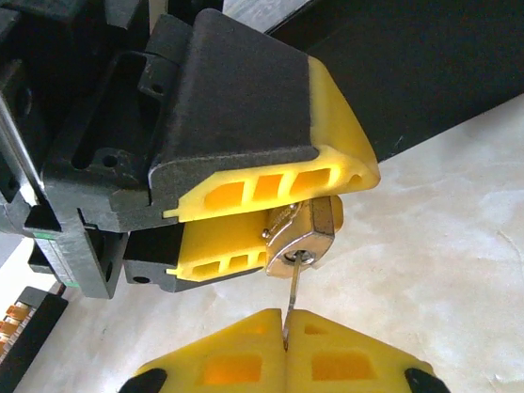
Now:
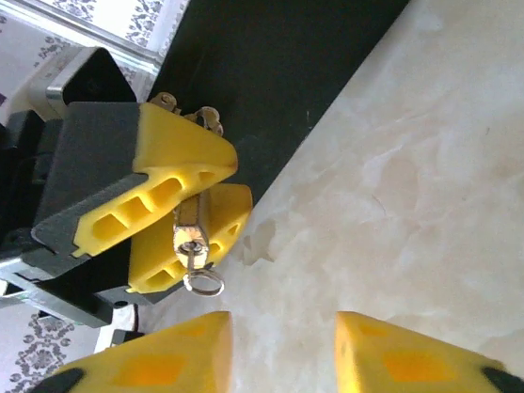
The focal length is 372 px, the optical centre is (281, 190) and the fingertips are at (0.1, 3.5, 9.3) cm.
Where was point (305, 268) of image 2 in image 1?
[372, 287]
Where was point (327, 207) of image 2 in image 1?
[418, 227]
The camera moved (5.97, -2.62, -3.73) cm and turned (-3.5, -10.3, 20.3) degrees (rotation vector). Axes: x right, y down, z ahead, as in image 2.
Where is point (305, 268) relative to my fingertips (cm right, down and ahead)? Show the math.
Same point in image 1: (372, 287)
Lens distortion: small
Corrected for the turn = (372, 287) rotated by (3.5, 10.3, -20.3) degrees = (471, 218)
Shift in x = 471 - 305 = 166 px
Pixels from centre = 471 - 281 = 190 px
Depth = (focal length * move right - pixels from centre * move ahead) / shift = (372 * 5.97 - 190 * (-3.73)) / 166 = (2220.84 - (-708.7)) / 166 = 2929.54 / 166 = 17.6 cm
Right of the camera = (x - centre x) * depth / focal length = (305 - 281) * 17.6 / 372 = 1.1 cm
Down from the camera = (y - centre y) * depth / focal length = (268 - 190) * 17.6 / 372 = 3.7 cm
Offset = (right, down, depth) - fingertips = (1.1, 3.7, 17.6) - (0.1, 3.5, 9.3) = (1.0, 0.2, 8.3) cm
Between the fingers? no
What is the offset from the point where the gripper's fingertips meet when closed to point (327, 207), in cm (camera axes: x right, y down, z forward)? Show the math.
Same point in image 1: (418, 227)
Lens distortion: small
Corrected for the turn = (418, 227) rotated by (3.5, 10.3, -20.3) degrees = (500, 140)
Shift in x = 500 - 327 = 173 px
Pixels from centre = 500 - 281 = 219 px
Depth = (focal length * move right - pixels from centre * move ahead) / shift = (372 * 5.97 - 219 * (-3.73)) / 173 = (2220.84 - (-816.87)) / 173 = 3037.71 / 173 = 17.6 cm
Right of the camera = (x - centre x) * depth / focal length = (327 - 281) * 17.6 / 372 = 2.2 cm
Down from the camera = (y - centre y) * depth / focal length = (207 - 190) * 17.6 / 372 = 0.8 cm
Offset = (right, down, depth) - fingertips = (2.2, 0.8, 17.6) - (0.1, 3.5, 9.3) = (2.1, -2.7, 8.3) cm
Between the fingers? no
